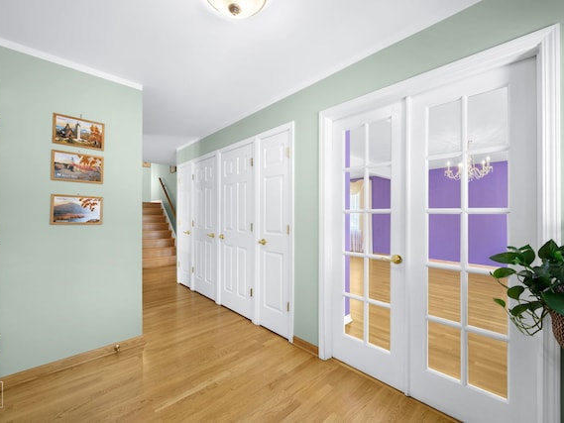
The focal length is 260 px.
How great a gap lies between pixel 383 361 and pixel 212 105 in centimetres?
287

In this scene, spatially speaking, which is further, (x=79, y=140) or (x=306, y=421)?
(x=79, y=140)

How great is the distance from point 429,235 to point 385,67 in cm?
119

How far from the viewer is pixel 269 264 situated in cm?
278

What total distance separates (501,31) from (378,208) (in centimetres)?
116

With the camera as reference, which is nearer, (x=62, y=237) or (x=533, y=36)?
(x=533, y=36)

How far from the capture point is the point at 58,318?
2.01 m

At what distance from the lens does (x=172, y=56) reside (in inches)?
78.4

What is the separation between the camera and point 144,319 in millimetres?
2997

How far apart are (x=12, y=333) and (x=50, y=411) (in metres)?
0.65

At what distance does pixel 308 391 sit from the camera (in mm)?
1813

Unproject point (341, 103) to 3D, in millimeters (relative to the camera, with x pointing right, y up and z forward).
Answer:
(474, 861, 2090)

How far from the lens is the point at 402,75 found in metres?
1.75

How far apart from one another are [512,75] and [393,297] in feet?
4.80

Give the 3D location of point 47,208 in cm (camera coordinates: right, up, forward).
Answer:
(-179, 2, 197)

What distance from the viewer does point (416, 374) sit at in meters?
1.72

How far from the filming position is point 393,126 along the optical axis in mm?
1851

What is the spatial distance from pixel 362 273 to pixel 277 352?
1064mm

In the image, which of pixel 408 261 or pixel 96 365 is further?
pixel 96 365

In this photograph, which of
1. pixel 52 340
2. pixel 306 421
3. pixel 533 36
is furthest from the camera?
pixel 52 340

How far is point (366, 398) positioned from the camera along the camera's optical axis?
1.74 meters

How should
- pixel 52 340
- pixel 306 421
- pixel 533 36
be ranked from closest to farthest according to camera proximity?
pixel 533 36
pixel 306 421
pixel 52 340

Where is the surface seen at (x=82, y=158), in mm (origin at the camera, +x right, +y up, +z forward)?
(-1628, 438, 2118)
